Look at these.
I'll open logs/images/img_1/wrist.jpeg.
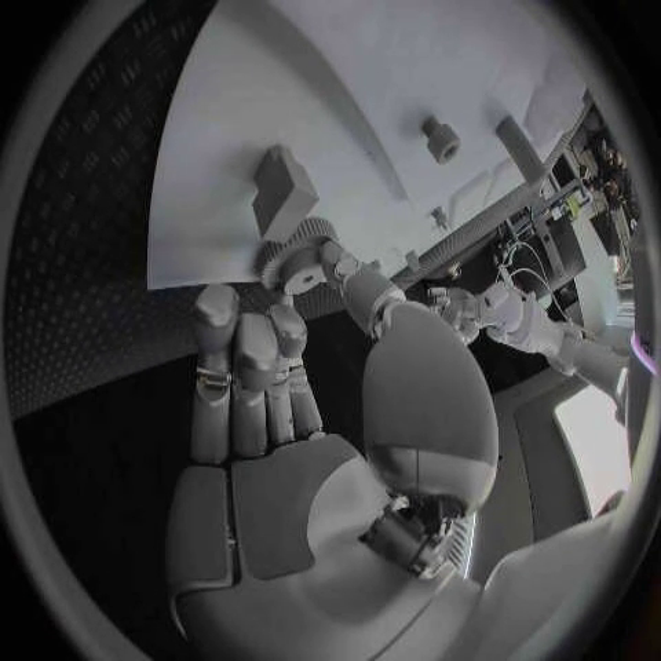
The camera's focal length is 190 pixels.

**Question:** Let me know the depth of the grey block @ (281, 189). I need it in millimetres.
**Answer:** 57 mm.

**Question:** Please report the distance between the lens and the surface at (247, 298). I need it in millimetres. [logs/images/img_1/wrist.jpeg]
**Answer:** Looks like 164 mm.

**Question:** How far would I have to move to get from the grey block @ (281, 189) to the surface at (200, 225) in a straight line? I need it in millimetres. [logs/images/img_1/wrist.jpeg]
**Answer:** About 48 mm.

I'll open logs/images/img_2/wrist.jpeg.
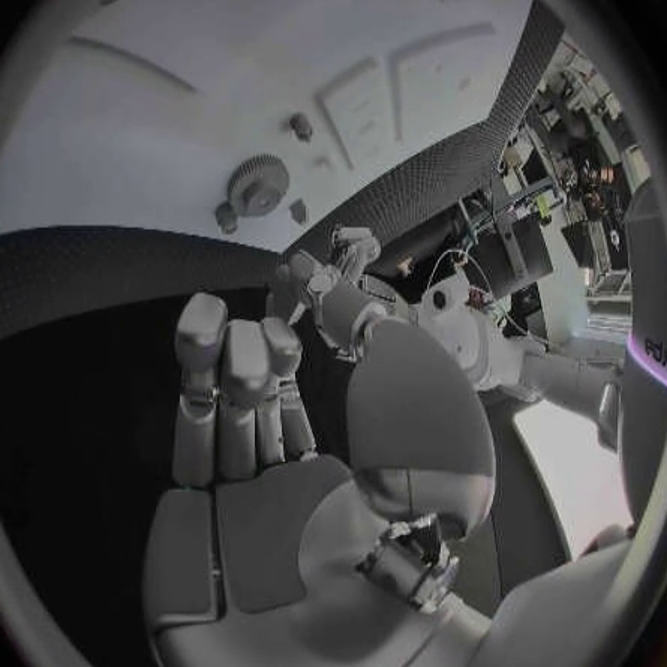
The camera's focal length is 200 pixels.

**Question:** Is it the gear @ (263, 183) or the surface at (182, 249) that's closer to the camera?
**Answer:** The gear @ (263, 183) is closest.

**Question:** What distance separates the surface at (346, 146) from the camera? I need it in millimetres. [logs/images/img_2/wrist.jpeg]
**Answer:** Around 172 mm.

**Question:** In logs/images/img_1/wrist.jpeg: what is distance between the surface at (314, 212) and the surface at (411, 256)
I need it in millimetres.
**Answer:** roughly 229 mm

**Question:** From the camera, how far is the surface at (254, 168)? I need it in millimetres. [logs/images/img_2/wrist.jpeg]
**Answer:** 140 mm from the camera.

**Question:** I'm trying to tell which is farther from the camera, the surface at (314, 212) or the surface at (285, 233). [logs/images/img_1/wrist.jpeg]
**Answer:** That would be the surface at (314, 212).

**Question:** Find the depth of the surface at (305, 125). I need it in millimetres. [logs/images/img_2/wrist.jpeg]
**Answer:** I'd say 125 mm.

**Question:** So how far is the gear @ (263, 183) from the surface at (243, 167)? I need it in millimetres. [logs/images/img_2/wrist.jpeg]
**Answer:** About 21 mm, straight-line.

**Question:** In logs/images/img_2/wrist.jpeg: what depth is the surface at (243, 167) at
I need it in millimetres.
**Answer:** It's roughly 141 mm from the lens.

